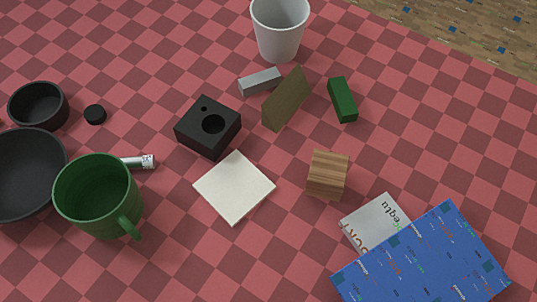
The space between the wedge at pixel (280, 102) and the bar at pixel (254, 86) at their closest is 18 mm.
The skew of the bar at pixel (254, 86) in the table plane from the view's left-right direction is 25°.
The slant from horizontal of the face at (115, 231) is 86°.
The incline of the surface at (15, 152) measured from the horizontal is 51°.
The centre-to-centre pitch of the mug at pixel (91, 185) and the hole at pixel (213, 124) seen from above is 162 mm.
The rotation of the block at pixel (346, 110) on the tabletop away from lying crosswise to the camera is 77°.
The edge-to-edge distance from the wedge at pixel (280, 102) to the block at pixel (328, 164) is 65 mm.
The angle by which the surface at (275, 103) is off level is 61°.
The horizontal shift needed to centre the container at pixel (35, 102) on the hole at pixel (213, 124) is 246 mm.
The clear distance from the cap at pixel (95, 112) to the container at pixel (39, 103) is 22 mm.
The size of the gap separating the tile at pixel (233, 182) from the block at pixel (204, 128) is 7 mm.
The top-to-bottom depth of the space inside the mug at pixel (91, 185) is 70 mm.
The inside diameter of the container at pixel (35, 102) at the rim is 67 mm.
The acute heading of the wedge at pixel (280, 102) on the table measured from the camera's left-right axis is 54°.
